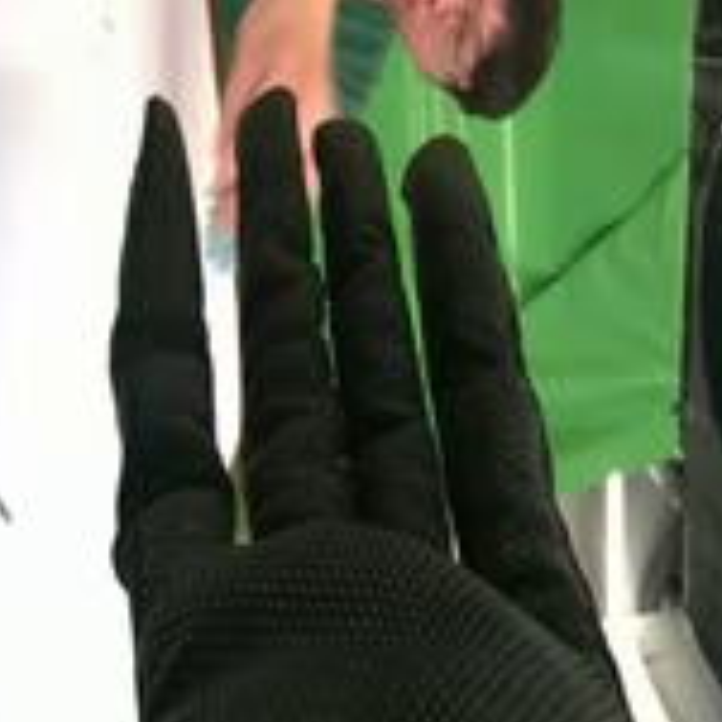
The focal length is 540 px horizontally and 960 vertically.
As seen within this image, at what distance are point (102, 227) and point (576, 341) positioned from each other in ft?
4.612

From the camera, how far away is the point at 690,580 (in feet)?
9.902

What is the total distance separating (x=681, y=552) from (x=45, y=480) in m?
3.533

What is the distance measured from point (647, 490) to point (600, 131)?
2091 mm

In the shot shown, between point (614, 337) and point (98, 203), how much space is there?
1.467 metres

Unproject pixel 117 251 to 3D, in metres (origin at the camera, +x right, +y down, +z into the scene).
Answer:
(-0.135, -0.034, 0.294)

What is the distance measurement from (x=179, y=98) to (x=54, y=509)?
0.232m

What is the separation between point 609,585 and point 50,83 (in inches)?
133.91

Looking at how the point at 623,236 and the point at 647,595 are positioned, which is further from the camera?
the point at 647,595

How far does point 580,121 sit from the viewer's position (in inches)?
54.84

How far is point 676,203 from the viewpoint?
1.440m

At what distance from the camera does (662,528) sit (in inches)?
122.08

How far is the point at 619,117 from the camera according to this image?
1398 mm

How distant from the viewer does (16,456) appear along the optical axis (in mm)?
204

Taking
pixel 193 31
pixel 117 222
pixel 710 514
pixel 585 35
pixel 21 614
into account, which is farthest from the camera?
pixel 710 514

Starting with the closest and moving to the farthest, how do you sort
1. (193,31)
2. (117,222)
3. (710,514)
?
(117,222), (193,31), (710,514)

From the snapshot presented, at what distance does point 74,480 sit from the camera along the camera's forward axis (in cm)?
24.2

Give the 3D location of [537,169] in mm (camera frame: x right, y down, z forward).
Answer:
(460, -282, 1402)

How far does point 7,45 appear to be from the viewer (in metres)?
0.207

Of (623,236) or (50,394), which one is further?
(623,236)

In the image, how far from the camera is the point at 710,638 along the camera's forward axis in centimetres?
290.6

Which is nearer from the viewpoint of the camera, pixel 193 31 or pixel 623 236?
pixel 193 31

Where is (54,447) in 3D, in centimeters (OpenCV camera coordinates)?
(-13.1, 2.1, 22.9)
